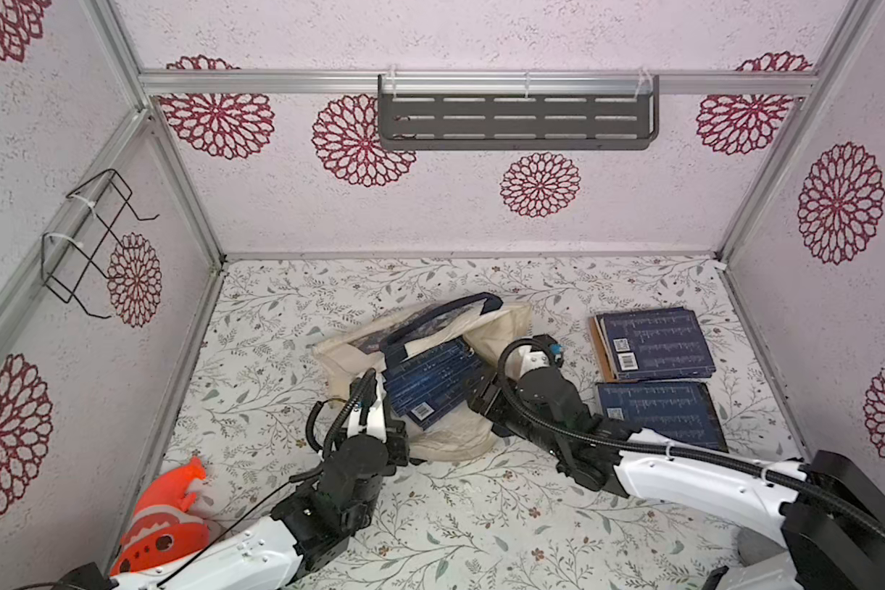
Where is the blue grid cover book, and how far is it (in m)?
(669, 343), 1.014 m
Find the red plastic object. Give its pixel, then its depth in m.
(163, 530), 0.766 m
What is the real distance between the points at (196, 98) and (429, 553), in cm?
88.4
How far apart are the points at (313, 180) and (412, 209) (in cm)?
21.7
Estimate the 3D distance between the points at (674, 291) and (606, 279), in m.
0.146
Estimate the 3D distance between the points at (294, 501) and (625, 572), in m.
0.512
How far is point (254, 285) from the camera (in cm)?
118.5
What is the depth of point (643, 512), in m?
0.871
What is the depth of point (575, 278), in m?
1.204
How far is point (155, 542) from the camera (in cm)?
75.1
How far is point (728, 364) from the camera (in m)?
1.055
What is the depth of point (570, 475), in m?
0.636
